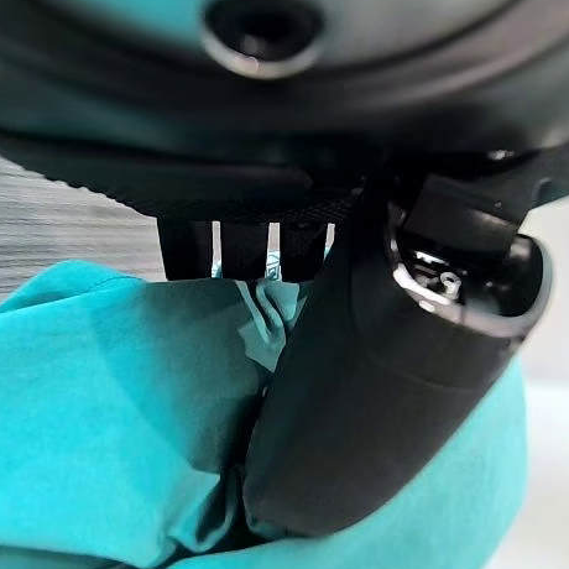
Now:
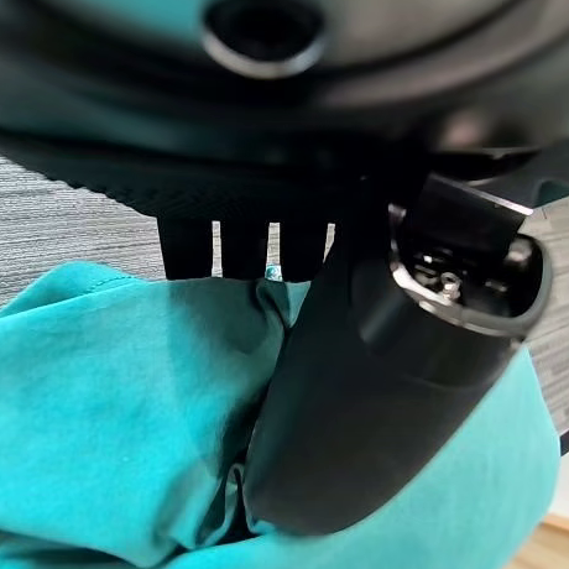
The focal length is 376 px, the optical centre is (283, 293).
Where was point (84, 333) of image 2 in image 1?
moved
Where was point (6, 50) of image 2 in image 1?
on the gripper
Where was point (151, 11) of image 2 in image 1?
on the gripper
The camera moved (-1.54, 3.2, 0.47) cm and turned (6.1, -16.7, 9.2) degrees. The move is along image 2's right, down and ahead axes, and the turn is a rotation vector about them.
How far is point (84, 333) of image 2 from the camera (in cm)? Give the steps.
In image 1: it moved, so can't triangulate
Depth ≈ 9.0 cm
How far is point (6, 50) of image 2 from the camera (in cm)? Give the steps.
In image 1: it moves with the camera, so can't triangulate
Depth ≈ 4.1 cm
